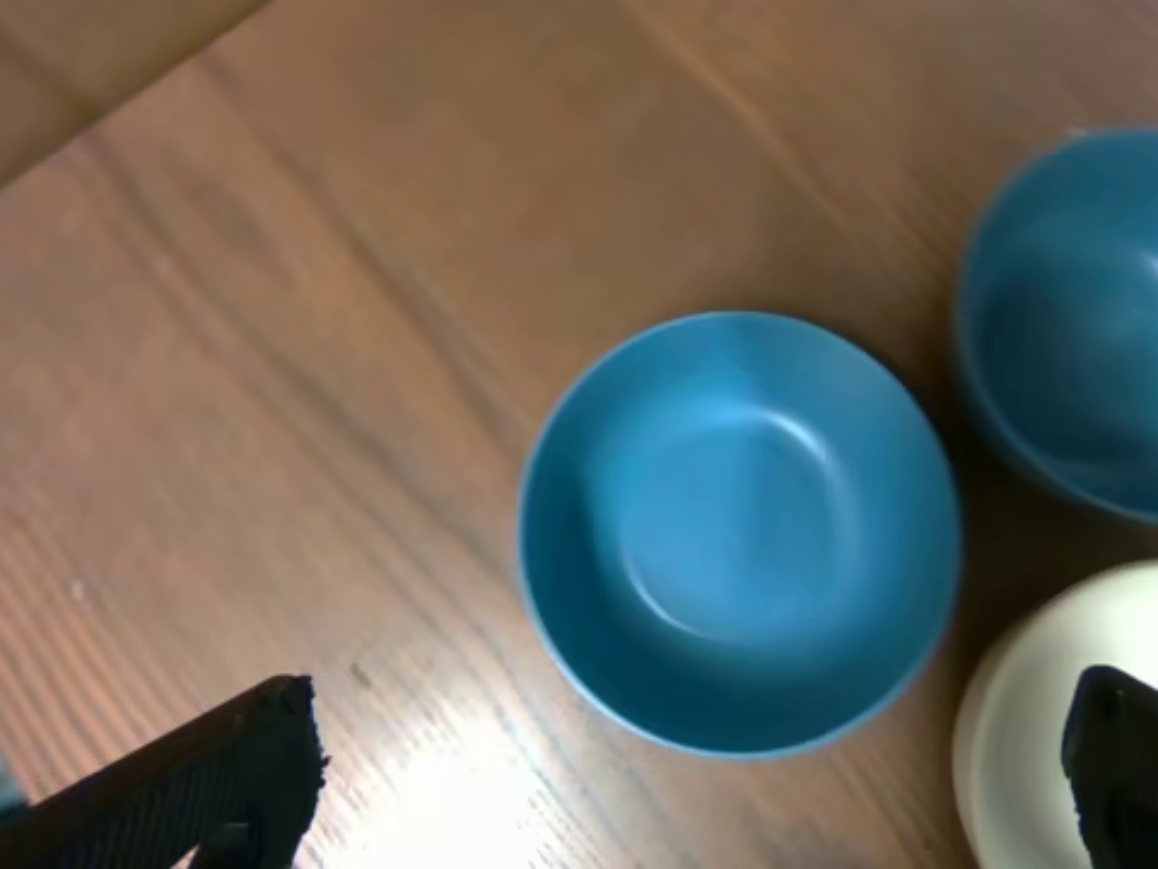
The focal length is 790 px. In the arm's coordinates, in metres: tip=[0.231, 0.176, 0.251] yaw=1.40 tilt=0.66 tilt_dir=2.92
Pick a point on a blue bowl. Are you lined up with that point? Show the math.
Blue bowl: pixel (744, 520)
Spot straight below the gripper: (649, 631)
Error right in the picture ≈ 0.042 m
Error up in the picture ≈ 0.049 m
Picture right, in the arm's axes = (cos(yaw), sin(yaw)) = (cos(1.40), sin(1.40)) = (0.170, 0.985)
Picture up, in the arm's axes = (-sin(yaw), cos(yaw)) = (-0.985, 0.170)
Move = error right × picture right + error up × picture up = 0.042 × (0.170, 0.985) + 0.049 × (-0.985, 0.170) = (-0.041, 0.050) m
New position = tip + move = (0.231, 0.176) + (-0.041, 0.050) = (0.190, 0.226) m
Length of the move = √((-0.041)² + 0.050²) = 0.065 m
Lined up (within 0.02 m)? 0.065 ≥ 0.02, so no
